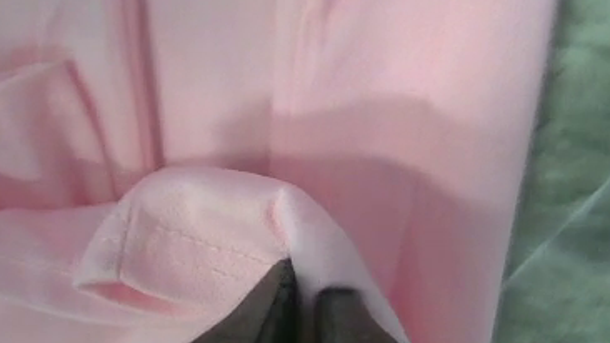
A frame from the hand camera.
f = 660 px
distance gripper fingertips→the pink cloth at (172,44)? Roughly is fine. about 0.08 meters
